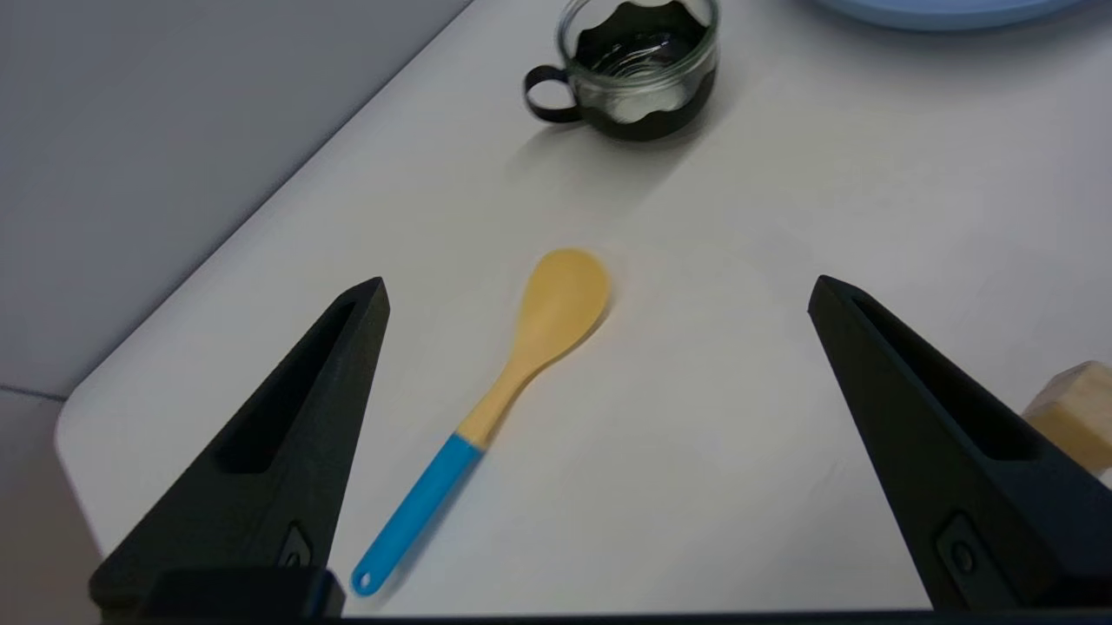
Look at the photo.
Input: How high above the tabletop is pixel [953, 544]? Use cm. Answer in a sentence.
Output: It's 15.0 centimetres up.
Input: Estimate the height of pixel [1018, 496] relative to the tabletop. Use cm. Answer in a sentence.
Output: It's 16.2 centimetres up.
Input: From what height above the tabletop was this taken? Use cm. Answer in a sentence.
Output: The camera is at 24.5 centimetres.
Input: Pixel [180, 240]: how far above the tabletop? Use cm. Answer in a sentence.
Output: Its height is 2.0 centimetres.
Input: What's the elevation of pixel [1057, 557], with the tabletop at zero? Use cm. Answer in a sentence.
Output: It's 16.6 centimetres up.
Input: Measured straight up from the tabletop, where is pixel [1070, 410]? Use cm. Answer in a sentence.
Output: Its height is 2.4 centimetres.
